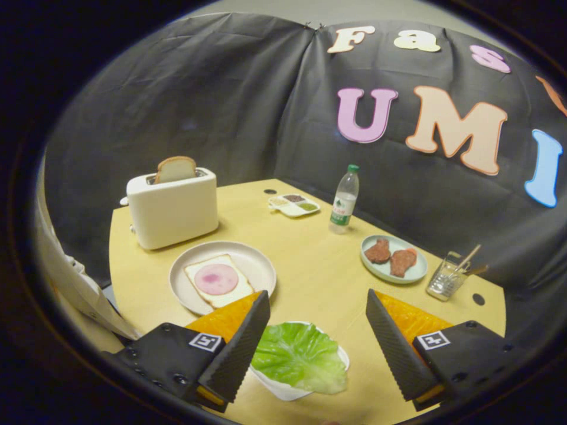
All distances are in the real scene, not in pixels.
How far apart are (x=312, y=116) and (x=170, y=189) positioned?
31.29 inches

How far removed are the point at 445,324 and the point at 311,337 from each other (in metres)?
0.238

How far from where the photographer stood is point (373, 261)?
0.428 m

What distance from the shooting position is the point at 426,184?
1.756 ft

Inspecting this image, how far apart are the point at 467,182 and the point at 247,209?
0.756 meters

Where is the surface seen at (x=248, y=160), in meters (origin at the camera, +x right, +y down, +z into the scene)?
(-0.197, -0.324, 1.016)

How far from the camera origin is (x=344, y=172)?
31.66 inches

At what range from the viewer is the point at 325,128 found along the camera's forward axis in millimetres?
824

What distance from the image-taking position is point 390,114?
0.570m

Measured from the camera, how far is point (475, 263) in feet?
1.337

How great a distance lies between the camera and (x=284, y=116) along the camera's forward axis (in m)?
0.954

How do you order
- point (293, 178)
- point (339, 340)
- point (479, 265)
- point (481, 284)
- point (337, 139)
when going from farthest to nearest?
point (293, 178), point (337, 139), point (479, 265), point (481, 284), point (339, 340)

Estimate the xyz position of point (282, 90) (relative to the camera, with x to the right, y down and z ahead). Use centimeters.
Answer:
(-4.9, -77.9, 88.3)

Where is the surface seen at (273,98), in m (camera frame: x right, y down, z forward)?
(-0.094, -0.714, 0.890)

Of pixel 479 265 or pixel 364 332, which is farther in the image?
pixel 479 265

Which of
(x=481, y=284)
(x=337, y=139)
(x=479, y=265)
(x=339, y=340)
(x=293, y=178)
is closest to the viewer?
(x=339, y=340)

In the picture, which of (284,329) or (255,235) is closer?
(284,329)

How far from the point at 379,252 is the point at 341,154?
548mm

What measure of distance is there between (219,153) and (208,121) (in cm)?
20.5

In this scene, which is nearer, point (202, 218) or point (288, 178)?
point (202, 218)

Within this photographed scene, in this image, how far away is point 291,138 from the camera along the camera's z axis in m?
0.962

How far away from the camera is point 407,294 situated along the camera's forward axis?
330 millimetres

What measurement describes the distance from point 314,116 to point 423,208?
703 mm
